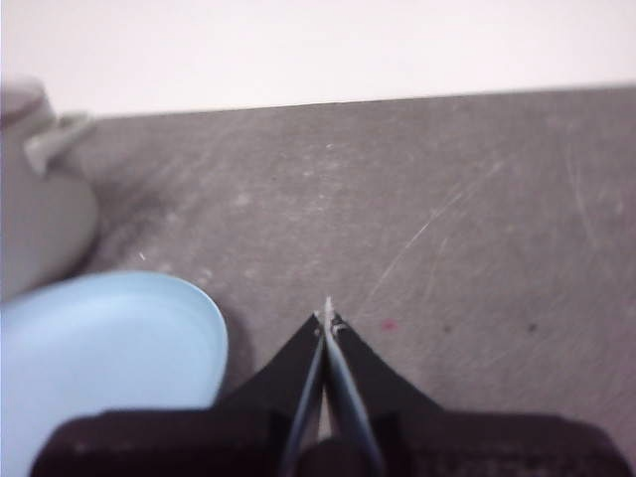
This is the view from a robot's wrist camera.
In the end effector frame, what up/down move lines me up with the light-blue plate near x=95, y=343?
10.7 centimetres down.
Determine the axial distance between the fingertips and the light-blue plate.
14.6 centimetres.
